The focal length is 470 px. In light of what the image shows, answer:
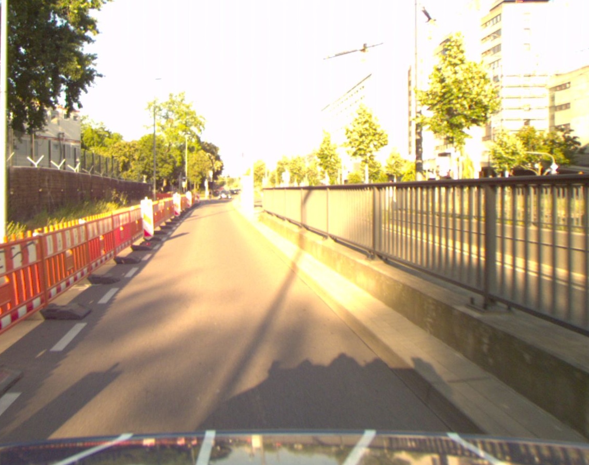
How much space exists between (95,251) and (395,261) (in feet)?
18.1

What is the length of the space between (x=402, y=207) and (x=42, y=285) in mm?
4438

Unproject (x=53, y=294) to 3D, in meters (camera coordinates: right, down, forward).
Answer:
(-3.26, 0.84, 5.95)

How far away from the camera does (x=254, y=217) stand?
2278 cm

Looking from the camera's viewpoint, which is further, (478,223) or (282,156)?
(282,156)

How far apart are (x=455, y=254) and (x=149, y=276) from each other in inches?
246

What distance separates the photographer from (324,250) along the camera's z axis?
8.56 metres

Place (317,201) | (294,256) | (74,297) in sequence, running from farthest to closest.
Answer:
1. (294,256)
2. (317,201)
3. (74,297)

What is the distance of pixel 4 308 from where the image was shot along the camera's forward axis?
4621mm

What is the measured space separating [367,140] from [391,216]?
73.3 ft

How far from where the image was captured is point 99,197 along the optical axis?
24.4 m

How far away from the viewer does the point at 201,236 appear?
16.1 meters

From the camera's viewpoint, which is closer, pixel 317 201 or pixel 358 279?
pixel 358 279

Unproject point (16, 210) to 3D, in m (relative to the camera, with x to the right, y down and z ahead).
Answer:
(-9.05, -0.66, 13.95)

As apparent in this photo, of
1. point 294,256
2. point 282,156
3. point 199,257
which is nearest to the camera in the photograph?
point 294,256

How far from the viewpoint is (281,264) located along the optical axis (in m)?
9.92

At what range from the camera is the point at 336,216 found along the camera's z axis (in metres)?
8.04

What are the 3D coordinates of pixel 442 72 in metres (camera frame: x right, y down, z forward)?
(5.11, -5.75, 17.72)

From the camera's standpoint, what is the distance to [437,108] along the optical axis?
1785 centimetres

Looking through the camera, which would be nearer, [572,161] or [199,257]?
[199,257]

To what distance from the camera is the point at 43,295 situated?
5.63 meters

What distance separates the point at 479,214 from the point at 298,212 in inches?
302

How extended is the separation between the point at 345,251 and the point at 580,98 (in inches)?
3672
